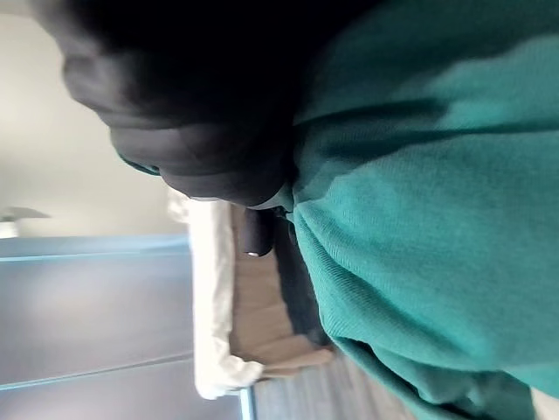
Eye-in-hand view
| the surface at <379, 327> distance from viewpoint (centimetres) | 6.8 |
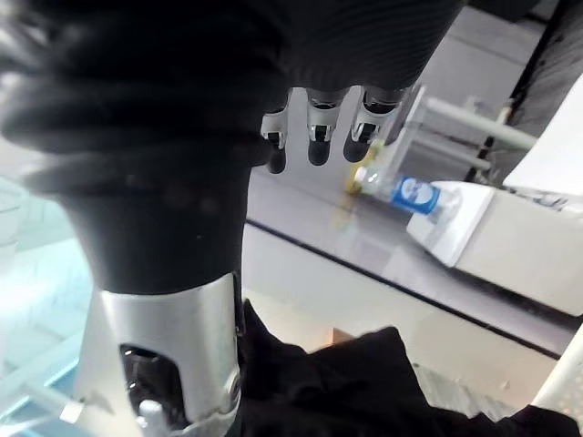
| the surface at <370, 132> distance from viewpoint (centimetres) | 14.6 |
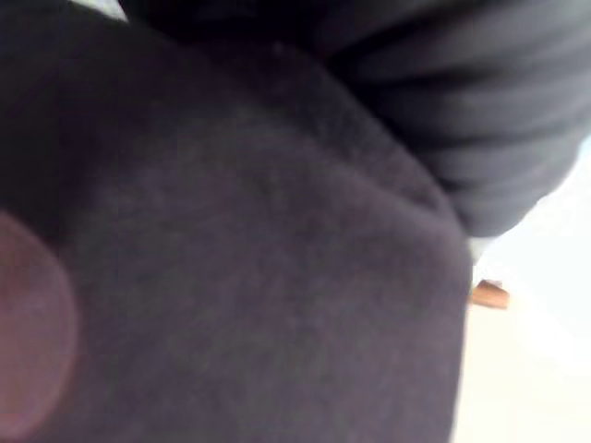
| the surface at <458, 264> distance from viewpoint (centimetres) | 7.0 |
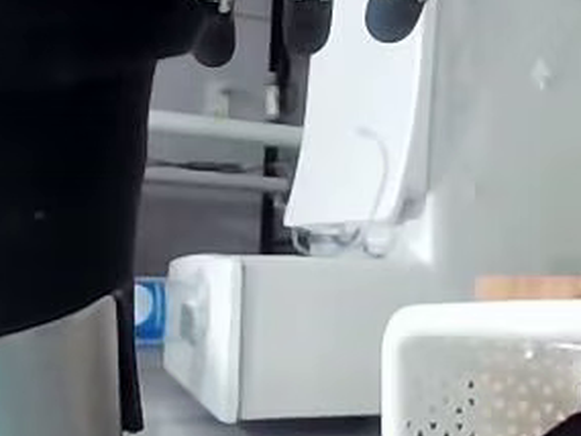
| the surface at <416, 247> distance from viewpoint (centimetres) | 80.5 |
